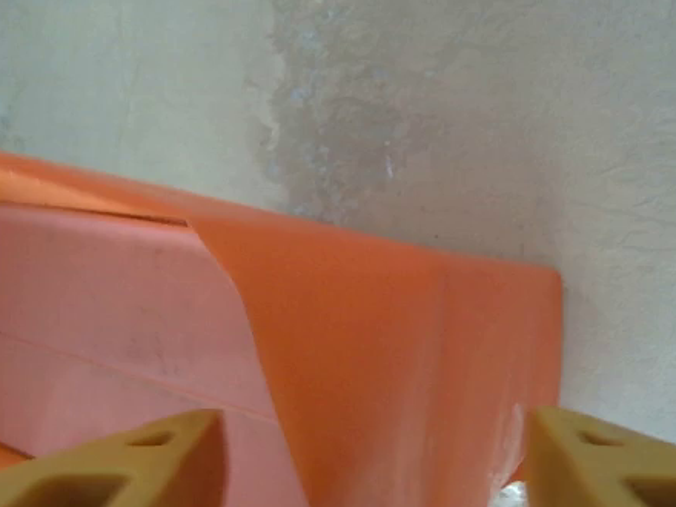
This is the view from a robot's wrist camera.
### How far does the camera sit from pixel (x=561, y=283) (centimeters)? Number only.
24.1

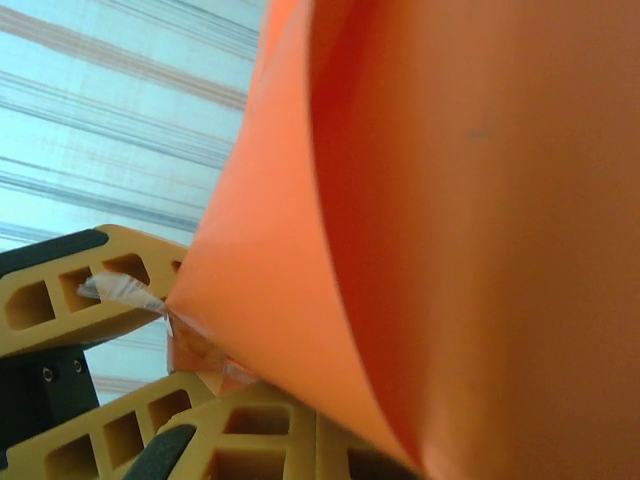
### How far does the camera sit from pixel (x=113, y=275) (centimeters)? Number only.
10.5

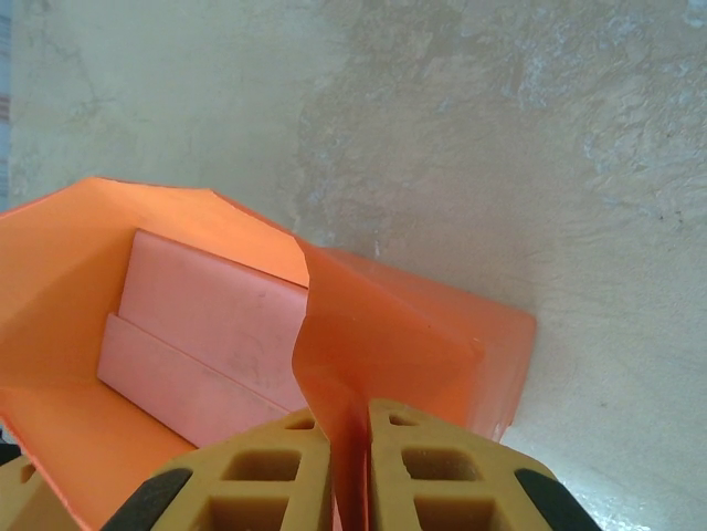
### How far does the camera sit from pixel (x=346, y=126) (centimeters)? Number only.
30.3

